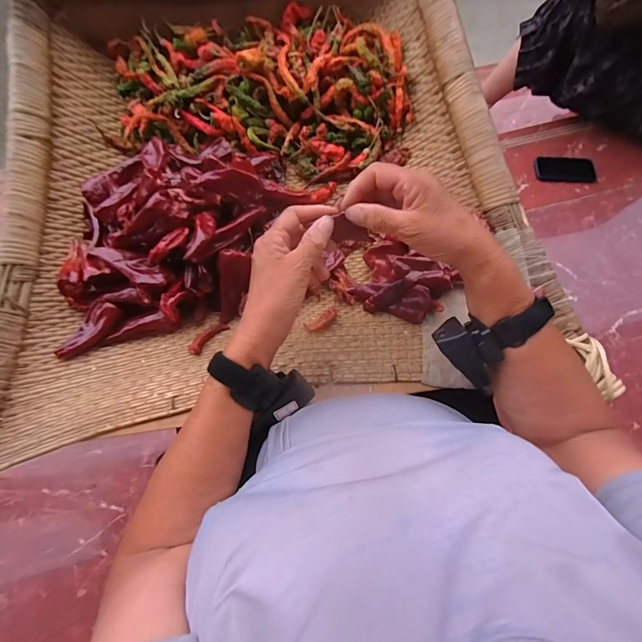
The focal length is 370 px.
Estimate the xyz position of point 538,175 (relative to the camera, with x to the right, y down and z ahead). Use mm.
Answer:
(629, -420, 1057)

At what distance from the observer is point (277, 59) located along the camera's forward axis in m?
0.50

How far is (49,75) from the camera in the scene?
0.47 meters

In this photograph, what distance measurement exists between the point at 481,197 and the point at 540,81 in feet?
3.04

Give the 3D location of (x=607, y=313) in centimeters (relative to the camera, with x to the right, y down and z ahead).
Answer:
(71.6, -1.8, 91.2)

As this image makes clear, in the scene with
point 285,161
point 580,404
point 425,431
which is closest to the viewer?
point 425,431

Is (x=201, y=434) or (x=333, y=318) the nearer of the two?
(x=201, y=434)

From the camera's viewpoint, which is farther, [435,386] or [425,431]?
[435,386]

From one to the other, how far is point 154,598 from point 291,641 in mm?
117

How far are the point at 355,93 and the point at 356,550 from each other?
0.53 m

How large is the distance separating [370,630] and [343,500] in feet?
0.24

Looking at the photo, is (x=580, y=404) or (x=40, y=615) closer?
(x=580, y=404)

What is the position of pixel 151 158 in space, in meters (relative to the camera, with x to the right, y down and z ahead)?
(-0.219, -0.209, 0.470)

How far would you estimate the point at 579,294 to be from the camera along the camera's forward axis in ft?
3.03

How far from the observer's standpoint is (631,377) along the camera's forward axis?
0.84 metres

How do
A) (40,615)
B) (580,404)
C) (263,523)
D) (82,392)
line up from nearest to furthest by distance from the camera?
(263,523)
(580,404)
(82,392)
(40,615)

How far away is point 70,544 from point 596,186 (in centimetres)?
157.0

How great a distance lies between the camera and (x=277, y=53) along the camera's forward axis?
507 millimetres

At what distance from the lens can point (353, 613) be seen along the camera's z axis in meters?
0.17

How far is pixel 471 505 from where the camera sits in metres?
0.22

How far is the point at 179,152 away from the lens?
1.596 ft

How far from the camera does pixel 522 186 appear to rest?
1.05 metres

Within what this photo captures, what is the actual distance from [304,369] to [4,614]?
0.82 meters
